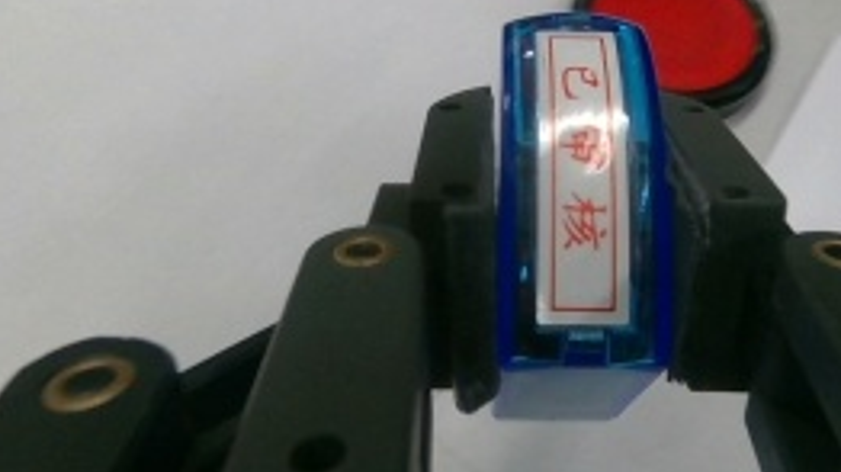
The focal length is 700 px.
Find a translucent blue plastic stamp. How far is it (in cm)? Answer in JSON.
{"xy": [585, 207], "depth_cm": 9.7}
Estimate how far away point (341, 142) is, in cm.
21.8
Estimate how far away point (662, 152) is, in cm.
10.0
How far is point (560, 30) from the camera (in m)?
0.109
